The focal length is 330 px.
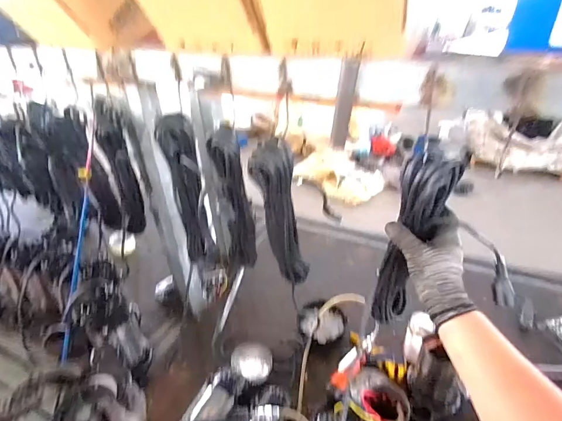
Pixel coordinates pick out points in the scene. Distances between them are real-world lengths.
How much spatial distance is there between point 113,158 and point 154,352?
0.554 meters

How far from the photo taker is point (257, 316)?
108.5cm

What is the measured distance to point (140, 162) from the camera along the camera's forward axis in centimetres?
80.0

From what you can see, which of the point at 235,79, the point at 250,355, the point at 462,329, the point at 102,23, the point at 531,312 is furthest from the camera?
the point at 531,312

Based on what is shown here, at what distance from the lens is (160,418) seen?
2.659ft

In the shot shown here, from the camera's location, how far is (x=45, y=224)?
1.306 m

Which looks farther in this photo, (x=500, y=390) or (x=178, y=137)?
(x=178, y=137)

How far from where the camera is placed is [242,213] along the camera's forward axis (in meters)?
0.672

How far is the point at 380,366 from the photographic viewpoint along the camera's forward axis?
0.889m

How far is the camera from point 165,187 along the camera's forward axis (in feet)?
2.671

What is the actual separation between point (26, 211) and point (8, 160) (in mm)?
252

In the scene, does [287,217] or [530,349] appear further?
[530,349]

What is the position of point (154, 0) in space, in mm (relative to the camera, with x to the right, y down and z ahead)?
(-216, -359, 570)

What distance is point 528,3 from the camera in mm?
375

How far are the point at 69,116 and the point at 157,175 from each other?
0.795ft

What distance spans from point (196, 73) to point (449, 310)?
1.781ft

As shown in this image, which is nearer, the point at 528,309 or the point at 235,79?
the point at 235,79

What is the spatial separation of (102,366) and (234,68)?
64.1 centimetres

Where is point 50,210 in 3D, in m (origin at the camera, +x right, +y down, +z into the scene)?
(-0.734, -0.001, 1.065)

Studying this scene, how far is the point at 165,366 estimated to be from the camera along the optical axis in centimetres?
89.9

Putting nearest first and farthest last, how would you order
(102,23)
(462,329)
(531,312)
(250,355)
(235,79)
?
1. (462,329)
2. (235,79)
3. (102,23)
4. (250,355)
5. (531,312)

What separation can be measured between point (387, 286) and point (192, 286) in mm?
643

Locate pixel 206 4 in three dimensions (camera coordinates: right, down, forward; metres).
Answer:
(-0.130, -0.360, 0.582)
